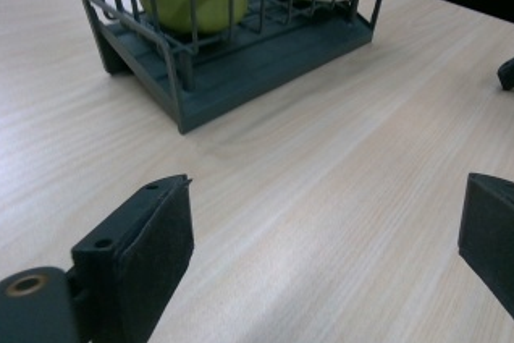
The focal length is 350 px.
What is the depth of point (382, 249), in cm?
17.9
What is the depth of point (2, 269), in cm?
14.9
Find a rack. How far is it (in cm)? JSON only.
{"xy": [202, 71], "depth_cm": 24.1}
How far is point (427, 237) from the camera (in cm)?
18.8
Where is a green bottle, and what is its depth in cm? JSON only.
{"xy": [178, 18], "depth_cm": 21.0}
